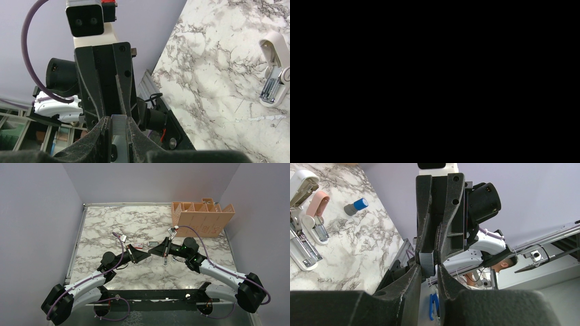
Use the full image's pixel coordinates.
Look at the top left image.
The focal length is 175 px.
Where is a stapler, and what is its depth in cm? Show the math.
Pixel: (274, 72)
Edges: (276, 31), (277, 105)
Size in the image = sqrt((277 - 276)^2 + (105 - 31)^2) = 74 px
Physical size: about 10.7 cm
Depth = focal length * physical size / size in the image = 175 * 10.7 / 74 = 25.3 cm
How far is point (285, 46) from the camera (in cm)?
22.9
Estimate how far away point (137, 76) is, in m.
0.771
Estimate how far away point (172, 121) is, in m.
0.494
